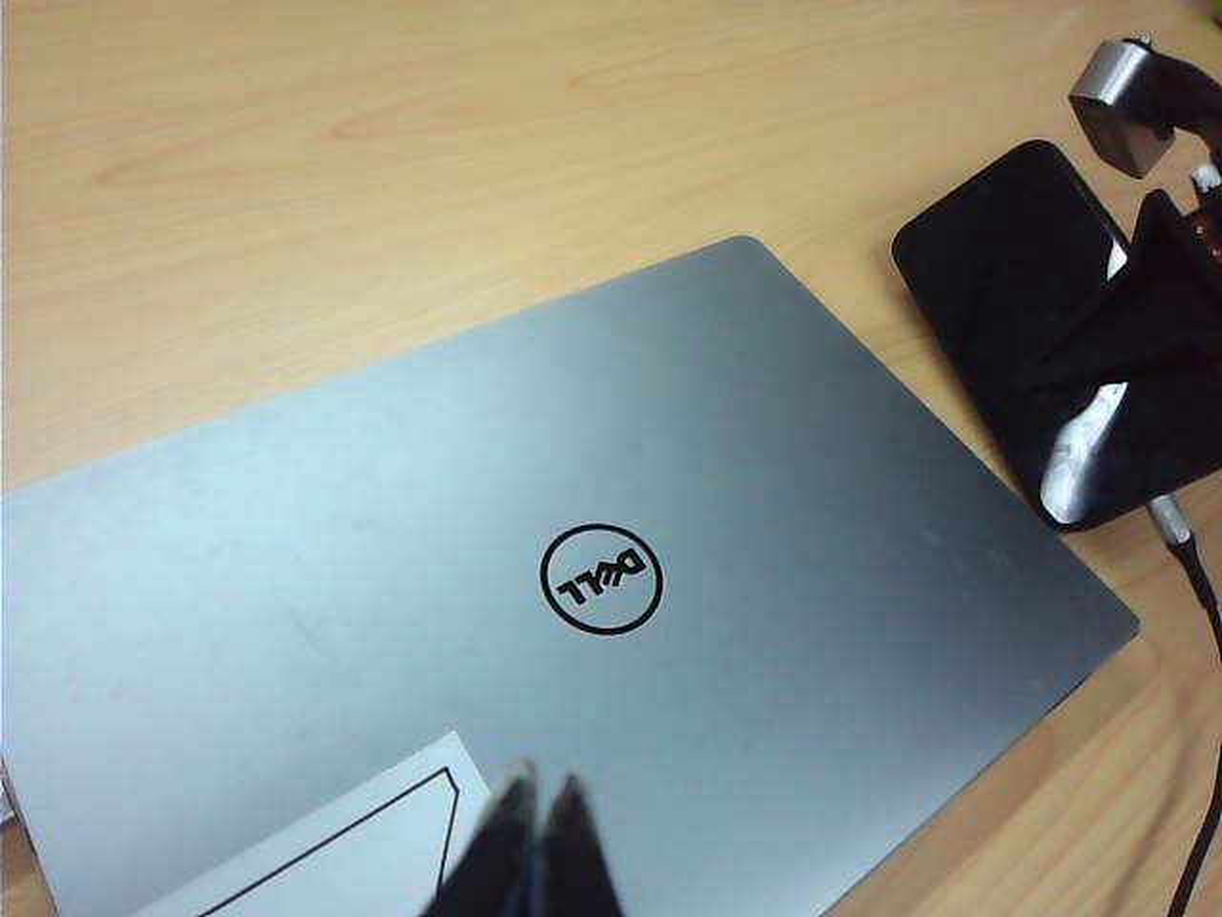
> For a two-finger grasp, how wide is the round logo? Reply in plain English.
Approximately 4cm.
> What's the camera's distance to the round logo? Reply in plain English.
Estimated at 28cm.
